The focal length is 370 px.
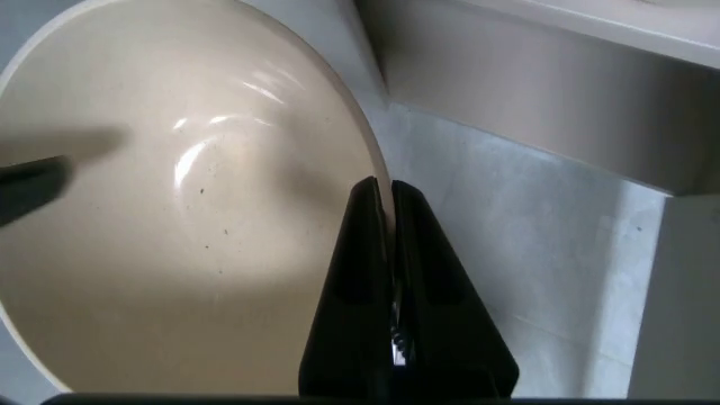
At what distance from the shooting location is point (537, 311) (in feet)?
1.939

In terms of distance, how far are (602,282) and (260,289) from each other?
0.589m

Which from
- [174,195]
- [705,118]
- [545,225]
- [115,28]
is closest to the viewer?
[115,28]

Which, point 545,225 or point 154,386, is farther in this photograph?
point 545,225

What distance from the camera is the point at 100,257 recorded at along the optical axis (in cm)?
16.8

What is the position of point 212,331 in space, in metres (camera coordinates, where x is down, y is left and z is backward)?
(0.061, 0.068, -0.171)

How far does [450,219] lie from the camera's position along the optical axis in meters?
0.627

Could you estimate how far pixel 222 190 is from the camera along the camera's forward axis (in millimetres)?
186

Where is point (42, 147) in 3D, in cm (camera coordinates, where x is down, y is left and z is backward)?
(-2.2, 13.1, -15.0)

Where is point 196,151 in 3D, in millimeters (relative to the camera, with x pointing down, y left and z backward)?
(-25, 81, -182)

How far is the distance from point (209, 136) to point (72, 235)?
0.074 metres

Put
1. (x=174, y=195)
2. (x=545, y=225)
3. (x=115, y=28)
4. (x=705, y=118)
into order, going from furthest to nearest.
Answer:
(x=545, y=225) → (x=705, y=118) → (x=174, y=195) → (x=115, y=28)

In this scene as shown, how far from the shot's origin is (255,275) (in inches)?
7.14

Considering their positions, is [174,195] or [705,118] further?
[705,118]

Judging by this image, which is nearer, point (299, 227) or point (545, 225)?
point (299, 227)

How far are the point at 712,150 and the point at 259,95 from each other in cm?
53.2

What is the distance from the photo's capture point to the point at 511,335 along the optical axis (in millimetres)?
599

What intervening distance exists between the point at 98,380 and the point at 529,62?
1.737 feet

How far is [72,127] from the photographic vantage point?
0.155 m

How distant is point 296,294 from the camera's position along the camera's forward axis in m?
0.172

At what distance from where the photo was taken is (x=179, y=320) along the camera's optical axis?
0.173 metres

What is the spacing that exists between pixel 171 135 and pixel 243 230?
57 mm

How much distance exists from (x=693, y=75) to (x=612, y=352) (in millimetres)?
407
